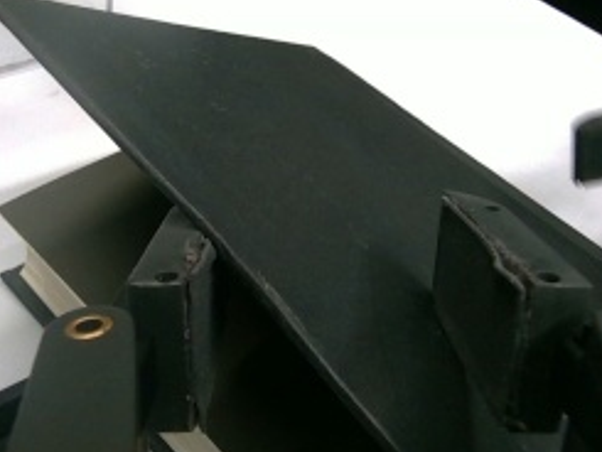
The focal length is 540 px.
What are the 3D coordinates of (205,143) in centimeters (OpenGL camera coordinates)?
(-2.4, 2.0, -13.0)

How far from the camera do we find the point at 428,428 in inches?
3.16

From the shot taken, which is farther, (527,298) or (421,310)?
(421,310)

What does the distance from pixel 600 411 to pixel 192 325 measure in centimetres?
5.3

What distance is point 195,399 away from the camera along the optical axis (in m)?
0.080

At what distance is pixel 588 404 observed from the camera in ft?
0.224

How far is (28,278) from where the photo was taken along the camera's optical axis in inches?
6.70

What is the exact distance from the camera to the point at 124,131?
0.109 metres

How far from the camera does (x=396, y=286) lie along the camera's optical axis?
109 millimetres

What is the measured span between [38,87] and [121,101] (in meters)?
0.154

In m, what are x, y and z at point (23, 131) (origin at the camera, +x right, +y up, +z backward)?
(-0.120, 0.041, -0.223)

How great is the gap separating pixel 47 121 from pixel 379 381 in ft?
0.694

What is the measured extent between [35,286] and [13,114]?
0.324 ft

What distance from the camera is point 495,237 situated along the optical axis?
87 millimetres

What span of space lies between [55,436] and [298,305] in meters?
0.043

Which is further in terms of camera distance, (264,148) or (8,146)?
(8,146)

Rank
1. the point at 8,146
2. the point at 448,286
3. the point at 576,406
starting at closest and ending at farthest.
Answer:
the point at 576,406 < the point at 448,286 < the point at 8,146

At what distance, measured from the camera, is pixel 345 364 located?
8.3 centimetres

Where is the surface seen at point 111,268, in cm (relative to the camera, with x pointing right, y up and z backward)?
(-5.7, -1.3, -15.9)

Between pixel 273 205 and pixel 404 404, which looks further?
pixel 273 205

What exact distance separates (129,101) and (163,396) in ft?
0.255

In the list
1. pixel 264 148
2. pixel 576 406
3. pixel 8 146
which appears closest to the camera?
pixel 576 406

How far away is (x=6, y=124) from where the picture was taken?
0.221 m
